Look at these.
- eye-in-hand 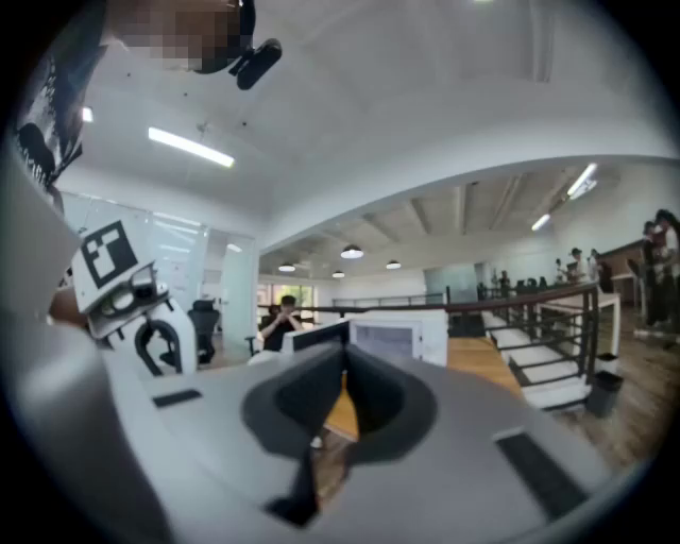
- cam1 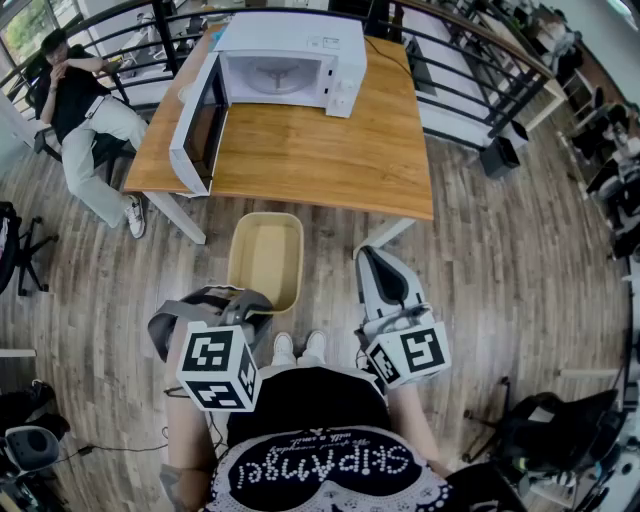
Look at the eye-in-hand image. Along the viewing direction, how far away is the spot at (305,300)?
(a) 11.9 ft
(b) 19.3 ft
b
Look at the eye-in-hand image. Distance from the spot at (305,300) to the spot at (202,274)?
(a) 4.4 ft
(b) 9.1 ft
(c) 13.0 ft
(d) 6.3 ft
c
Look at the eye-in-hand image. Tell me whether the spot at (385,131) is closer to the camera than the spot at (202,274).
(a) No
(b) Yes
b
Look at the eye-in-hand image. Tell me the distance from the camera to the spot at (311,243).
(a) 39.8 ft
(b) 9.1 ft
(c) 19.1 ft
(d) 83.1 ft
c
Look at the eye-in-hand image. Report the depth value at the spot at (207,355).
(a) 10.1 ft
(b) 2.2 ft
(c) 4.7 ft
c
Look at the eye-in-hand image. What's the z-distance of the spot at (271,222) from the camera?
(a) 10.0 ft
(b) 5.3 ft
a
